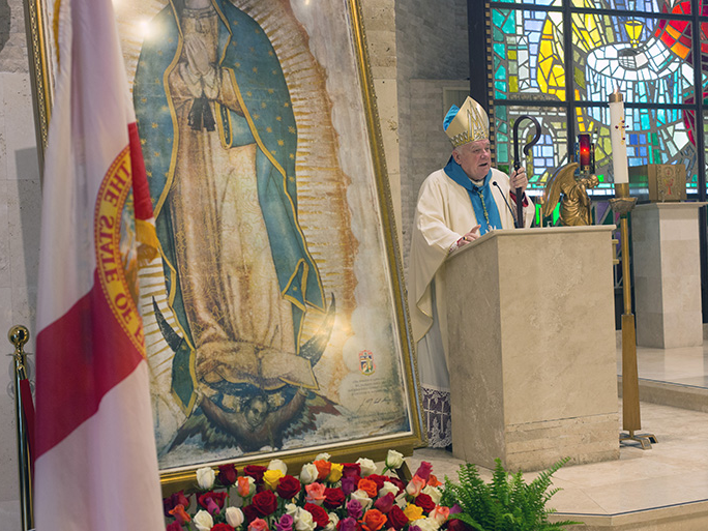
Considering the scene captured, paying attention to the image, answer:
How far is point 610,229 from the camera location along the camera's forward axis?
346 cm

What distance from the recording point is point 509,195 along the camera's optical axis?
4300 millimetres

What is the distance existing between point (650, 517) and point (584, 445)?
61 cm

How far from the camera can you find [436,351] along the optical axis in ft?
13.4

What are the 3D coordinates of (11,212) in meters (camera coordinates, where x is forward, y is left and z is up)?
(2.81, 1.25, 0.19)

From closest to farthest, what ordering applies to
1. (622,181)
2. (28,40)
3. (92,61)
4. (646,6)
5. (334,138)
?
(92,61)
(28,40)
(334,138)
(622,181)
(646,6)

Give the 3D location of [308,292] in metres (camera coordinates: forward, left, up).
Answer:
(2.88, 0.17, -0.10)

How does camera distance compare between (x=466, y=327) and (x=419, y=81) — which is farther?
(x=419, y=81)

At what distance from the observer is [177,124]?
275 centimetres

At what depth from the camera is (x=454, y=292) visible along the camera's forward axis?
12.1 feet

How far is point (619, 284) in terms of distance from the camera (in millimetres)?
8926

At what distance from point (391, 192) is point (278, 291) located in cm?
87

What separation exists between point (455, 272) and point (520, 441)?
873mm

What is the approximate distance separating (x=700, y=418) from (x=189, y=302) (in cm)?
360

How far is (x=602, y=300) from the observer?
135 inches

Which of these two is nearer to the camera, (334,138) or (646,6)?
(334,138)

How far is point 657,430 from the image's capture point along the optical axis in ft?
14.5

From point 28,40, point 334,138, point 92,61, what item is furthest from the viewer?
point 334,138

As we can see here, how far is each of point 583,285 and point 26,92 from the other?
2414 millimetres

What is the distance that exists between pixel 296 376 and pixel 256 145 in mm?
881

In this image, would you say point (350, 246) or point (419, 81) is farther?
point (419, 81)

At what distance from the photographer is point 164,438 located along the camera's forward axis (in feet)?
8.20

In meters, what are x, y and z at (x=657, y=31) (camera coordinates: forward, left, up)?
(9.21, -3.69, 2.85)
